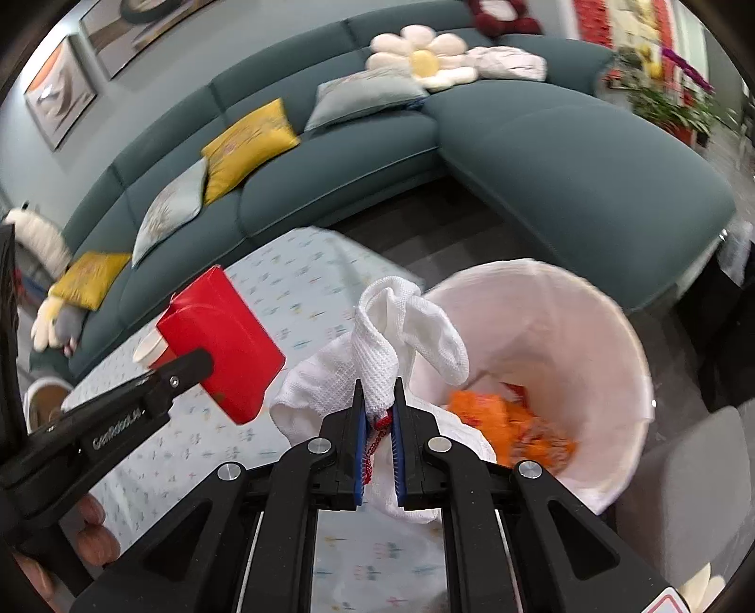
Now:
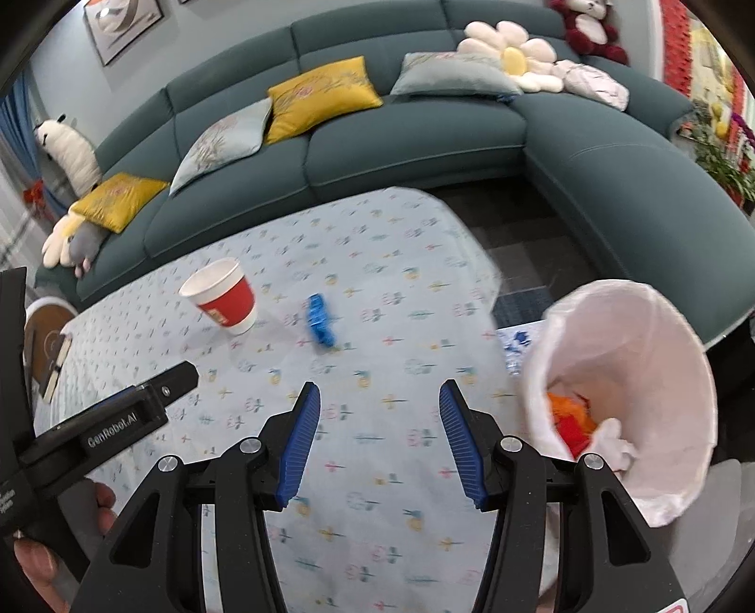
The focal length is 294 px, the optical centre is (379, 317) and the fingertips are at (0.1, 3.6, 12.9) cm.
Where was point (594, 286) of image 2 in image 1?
[457, 278]
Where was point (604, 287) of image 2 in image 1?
[469, 276]
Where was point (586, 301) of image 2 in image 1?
[452, 294]
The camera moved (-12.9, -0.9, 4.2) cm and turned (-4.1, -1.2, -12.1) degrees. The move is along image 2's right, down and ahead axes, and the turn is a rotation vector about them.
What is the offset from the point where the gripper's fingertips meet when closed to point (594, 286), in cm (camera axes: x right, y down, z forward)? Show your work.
Same point in image 1: (457, 278)
Lens distortion: too large to triangulate
Estimated depth ≈ 23.8 cm
Right of the camera ≈ 21.9 cm
Down from the camera ≈ -3.2 cm
From the fingertips = (right, down, depth) − fingertips = (21.9, -3.2, 23.8) − (0.1, 3.6, 12.9) = (21.8, -6.8, 10.9) cm
If I closed now, would that point be between the fingertips? no
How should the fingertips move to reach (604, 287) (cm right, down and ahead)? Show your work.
Same point in image 1: (469, 276)
Lens distortion: too large to triangulate
Estimated depth ≈ 23.6 cm
Right of the camera ≈ 23.3 cm
Down from the camera ≈ -3.2 cm
From the fingertips = (right, down, depth) − fingertips = (23.3, -3.2, 23.6) − (0.1, 3.6, 12.9) = (23.2, -6.8, 10.7) cm
If I closed now, would that point be between the fingertips? no
